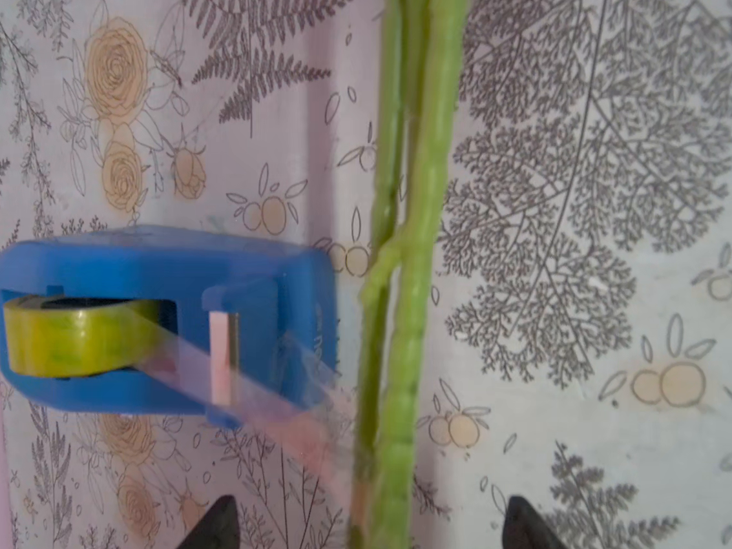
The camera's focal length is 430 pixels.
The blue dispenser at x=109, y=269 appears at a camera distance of 0.125 metres.
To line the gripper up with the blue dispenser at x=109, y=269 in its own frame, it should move 0.077 metres left and 0.031 metres up.
